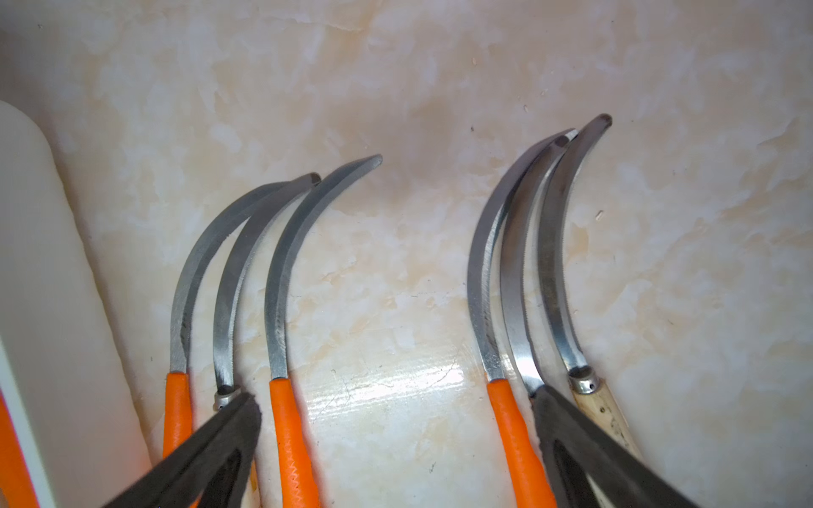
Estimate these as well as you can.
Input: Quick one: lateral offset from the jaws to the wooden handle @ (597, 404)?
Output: 12.9 cm to the right, more or less.
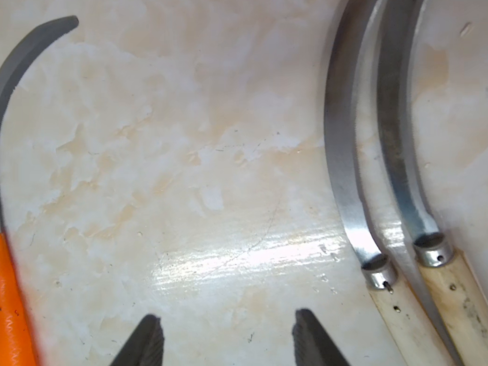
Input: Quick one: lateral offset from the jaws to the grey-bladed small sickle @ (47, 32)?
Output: 12.1 cm to the left, more or less.
